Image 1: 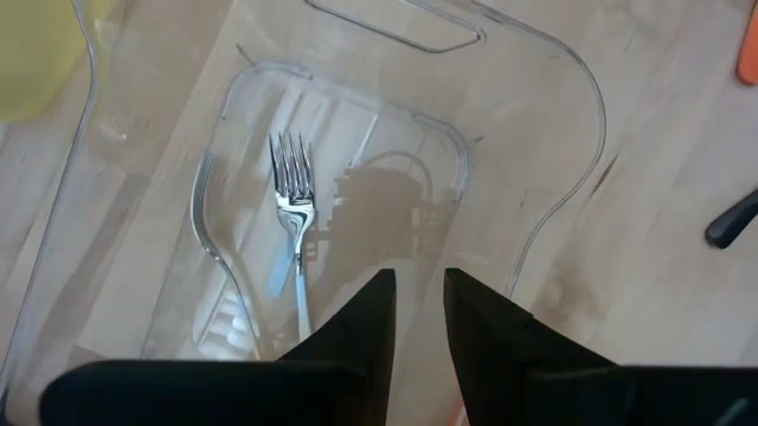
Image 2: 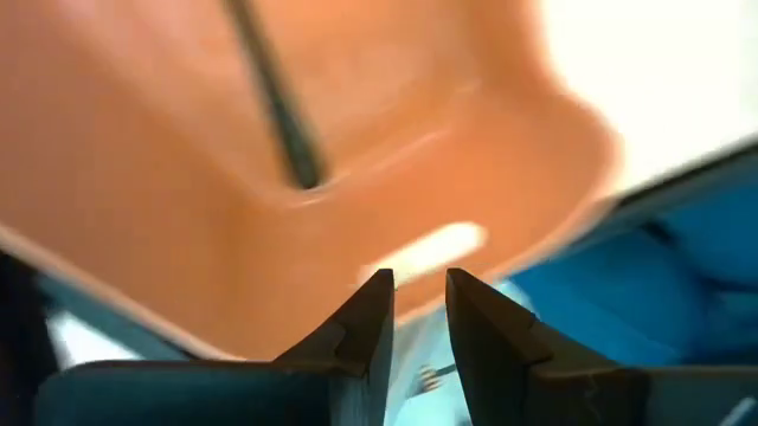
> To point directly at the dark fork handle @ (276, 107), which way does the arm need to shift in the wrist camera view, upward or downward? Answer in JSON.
{"estimate": "up"}
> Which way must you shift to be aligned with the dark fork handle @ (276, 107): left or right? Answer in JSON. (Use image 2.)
{"estimate": "left"}
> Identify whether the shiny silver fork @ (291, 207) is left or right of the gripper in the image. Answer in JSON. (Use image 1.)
{"estimate": "left"}
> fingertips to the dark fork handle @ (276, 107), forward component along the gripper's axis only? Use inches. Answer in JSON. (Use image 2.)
{"estimate_in": 2.8}
